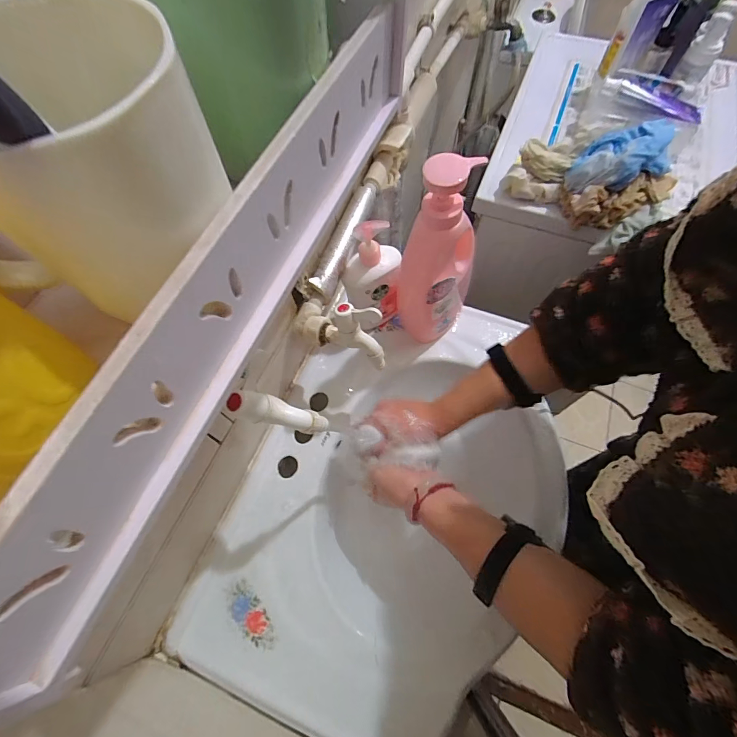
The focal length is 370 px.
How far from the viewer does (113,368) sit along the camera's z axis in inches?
4.65

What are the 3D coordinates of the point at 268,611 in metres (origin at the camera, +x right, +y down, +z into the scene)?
(-0.127, 0.308, 0.471)

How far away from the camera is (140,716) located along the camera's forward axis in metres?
0.347

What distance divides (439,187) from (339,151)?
0.623 ft

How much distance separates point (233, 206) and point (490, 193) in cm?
62.7

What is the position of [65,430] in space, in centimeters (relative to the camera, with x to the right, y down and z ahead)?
(-9.0, 1.8, 11.0)

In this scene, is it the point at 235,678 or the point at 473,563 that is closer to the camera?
the point at 473,563

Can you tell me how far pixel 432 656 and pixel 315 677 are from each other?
0.141 m

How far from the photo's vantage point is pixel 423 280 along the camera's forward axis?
1.705 ft

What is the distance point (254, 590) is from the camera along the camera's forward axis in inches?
19.02

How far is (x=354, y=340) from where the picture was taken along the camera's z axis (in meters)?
0.470

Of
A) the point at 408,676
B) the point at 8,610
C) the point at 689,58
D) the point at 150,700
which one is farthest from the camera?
the point at 689,58

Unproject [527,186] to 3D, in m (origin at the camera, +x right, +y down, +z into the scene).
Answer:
(0.265, -0.304, 0.619)

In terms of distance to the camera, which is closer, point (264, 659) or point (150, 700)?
point (150, 700)

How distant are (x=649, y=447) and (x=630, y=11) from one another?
2.841 ft

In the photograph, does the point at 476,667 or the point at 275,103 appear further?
the point at 476,667

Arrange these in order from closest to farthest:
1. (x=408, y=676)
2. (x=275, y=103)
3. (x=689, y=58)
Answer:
(x=275, y=103)
(x=408, y=676)
(x=689, y=58)

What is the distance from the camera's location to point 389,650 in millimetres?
453

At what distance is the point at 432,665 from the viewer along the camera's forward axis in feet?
1.444

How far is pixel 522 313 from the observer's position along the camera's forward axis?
2.695 ft

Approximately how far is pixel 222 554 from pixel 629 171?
0.791 m

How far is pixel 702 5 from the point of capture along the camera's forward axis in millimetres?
648

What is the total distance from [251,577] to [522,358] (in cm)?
45.1
